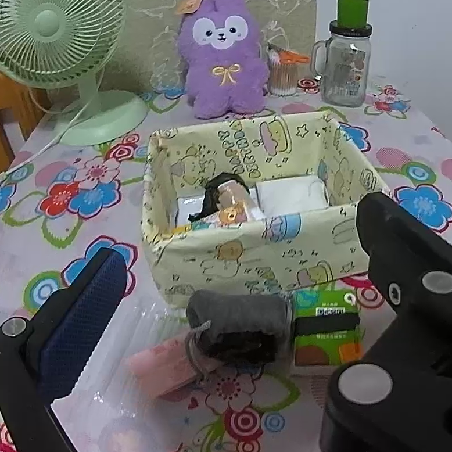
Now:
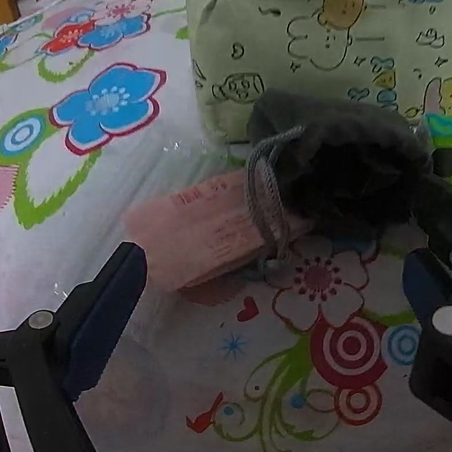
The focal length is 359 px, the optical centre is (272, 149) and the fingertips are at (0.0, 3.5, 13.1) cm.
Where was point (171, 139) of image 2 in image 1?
[145, 306]
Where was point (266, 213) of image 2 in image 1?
[196, 362]
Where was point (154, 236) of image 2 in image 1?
[142, 370]
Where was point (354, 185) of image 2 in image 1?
[240, 347]
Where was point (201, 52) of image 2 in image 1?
[156, 276]
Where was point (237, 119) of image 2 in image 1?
[182, 301]
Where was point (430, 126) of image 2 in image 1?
[297, 302]
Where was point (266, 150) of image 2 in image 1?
[192, 335]
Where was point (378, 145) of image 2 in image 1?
[248, 331]
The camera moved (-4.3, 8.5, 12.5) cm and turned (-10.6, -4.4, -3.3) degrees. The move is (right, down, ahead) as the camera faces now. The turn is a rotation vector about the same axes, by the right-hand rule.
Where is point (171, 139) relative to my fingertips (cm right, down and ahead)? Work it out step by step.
In image 1: (145, 306)
Lens distortion: too large to triangulate
Estimated depth: about 19.5 cm
Right of the camera: about -5.7 cm
Down from the camera: about -0.5 cm
Offset = (right, down, depth) - fingertips = (-5.7, -0.5, 19.5) - (0.0, 3.5, 13.1) = (-5.7, -4.0, 6.4) cm
Between the fingers? no
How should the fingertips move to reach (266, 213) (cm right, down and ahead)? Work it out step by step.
In image 1: (196, 362)
Lens distortion: too large to triangulate
Estimated depth: about 12.6 cm
Right of the camera = (x - centre x) * depth / focal length = (266 - 272) * 12.6 / 359 = -0.2 cm
Down from the camera = (y - centre y) * depth / focal length = (213 - 149) * 12.6 / 359 = 2.2 cm
Offset = (right, down, depth) - fingertips = (-0.2, 2.2, 12.6) - (0.0, 3.5, 13.1) = (-0.2, -1.3, -0.5) cm
Between the fingers? maybe
